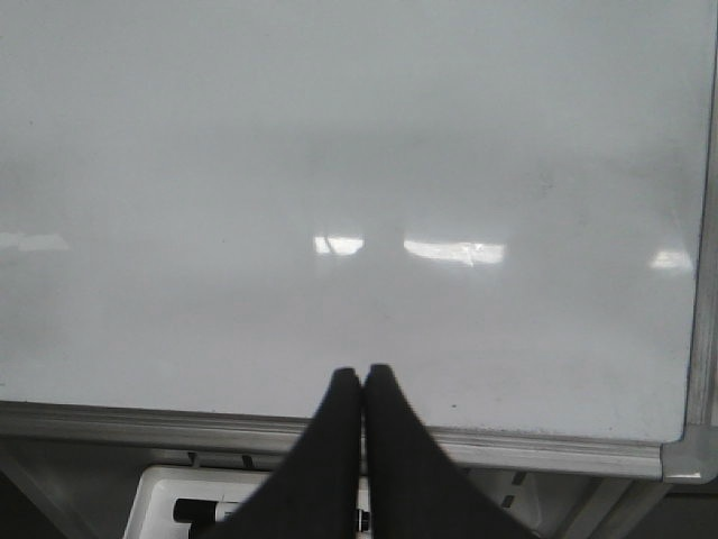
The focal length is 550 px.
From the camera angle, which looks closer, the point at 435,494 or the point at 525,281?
the point at 435,494

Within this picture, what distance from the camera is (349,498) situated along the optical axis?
0.07 m

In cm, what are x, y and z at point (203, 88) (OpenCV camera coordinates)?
(-7.9, -8.3, 27.2)

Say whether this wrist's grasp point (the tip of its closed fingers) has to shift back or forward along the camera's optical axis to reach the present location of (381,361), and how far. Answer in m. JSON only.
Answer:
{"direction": "forward", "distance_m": 0.166}

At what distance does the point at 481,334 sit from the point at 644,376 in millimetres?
84

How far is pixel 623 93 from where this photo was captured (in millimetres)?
266

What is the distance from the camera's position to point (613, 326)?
278mm

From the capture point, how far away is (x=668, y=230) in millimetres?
272

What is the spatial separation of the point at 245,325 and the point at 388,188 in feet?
0.33

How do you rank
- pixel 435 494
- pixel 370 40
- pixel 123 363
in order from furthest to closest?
pixel 123 363, pixel 370 40, pixel 435 494

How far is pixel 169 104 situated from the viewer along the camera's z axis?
27.3 centimetres

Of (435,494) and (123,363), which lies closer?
(435,494)

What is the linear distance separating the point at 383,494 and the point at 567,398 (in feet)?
0.79

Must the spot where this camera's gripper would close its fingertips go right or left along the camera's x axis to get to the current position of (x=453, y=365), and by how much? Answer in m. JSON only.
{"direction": "right", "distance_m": 0.046}

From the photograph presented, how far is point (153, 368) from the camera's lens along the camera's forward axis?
11.31 inches

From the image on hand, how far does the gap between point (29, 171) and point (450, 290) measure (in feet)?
0.72

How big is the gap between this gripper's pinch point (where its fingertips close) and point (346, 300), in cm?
16.4

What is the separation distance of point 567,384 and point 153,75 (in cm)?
25.8

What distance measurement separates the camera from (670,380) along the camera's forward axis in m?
0.28

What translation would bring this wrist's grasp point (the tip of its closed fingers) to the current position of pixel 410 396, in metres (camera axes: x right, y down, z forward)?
(0.023, 0.040, 0.168)

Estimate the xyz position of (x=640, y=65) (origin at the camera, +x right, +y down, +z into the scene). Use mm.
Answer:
(132, -92, 265)

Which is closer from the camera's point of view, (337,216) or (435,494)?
(435,494)

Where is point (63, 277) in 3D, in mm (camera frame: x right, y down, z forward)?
(-154, 10, 284)

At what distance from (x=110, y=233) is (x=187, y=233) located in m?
0.04

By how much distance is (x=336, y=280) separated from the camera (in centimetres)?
28.0

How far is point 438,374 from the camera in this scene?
28.3 centimetres

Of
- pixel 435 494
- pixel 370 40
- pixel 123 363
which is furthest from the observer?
pixel 123 363
